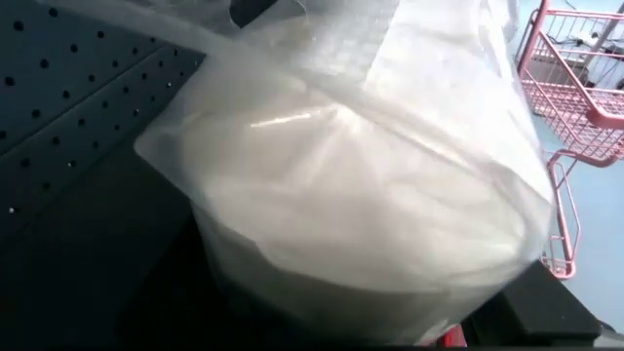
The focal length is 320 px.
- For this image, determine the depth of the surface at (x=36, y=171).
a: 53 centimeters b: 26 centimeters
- b
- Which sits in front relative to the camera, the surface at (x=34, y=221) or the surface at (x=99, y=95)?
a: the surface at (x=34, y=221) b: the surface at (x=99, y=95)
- a
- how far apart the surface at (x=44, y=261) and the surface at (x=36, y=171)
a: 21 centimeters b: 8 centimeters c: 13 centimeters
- b
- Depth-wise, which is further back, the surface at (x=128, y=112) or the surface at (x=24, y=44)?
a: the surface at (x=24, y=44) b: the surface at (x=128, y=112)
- b
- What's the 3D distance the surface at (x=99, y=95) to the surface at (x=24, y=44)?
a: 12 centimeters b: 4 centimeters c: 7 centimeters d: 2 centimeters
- c
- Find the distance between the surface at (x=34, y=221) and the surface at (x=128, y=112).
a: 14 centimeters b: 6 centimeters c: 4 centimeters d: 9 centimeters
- a
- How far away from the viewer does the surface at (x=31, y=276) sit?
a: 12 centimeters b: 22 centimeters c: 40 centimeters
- b
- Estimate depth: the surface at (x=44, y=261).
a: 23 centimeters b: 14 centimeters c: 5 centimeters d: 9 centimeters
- a
